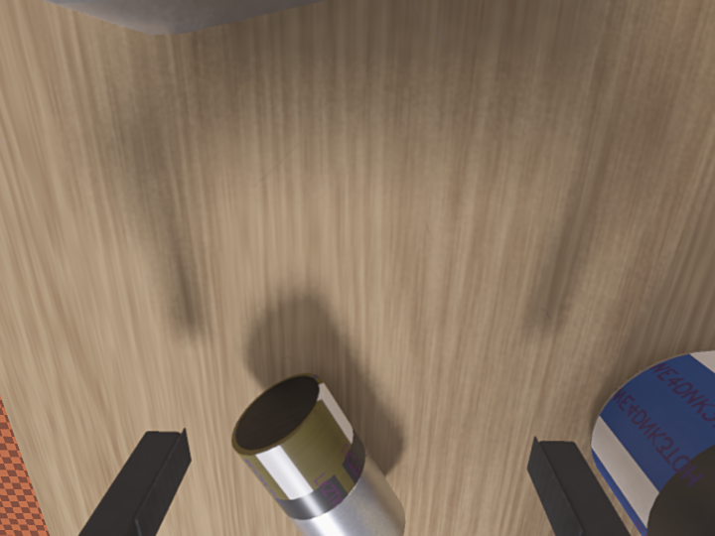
Q: distance from the battery at pixel (316, 463) to pixel (674, 405)? Round it.
A: Approximately 11cm
Q: The battery at pixel (316, 463): less than 16cm from camera? Reply YES or NO.
A: YES
Q: How far is pixel (496, 526) from me, looking through this camera? Round it.
A: Approximately 17cm
Q: Is the distance from the camera to pixel (353, 212) greater than the distance to pixel (120, 449)? Reply YES or NO.
A: NO
